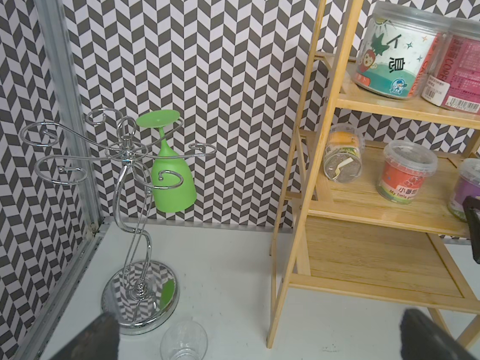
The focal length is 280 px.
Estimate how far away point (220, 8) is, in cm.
53.4
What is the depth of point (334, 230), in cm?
54.6
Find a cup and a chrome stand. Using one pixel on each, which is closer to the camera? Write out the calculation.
Cup: pixel (182, 347), depth ≈ 50.8 cm
Chrome stand: pixel (140, 294), depth ≈ 56.3 cm
Depths: 50.8 < 56.3
Answer: cup
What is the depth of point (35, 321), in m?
0.556
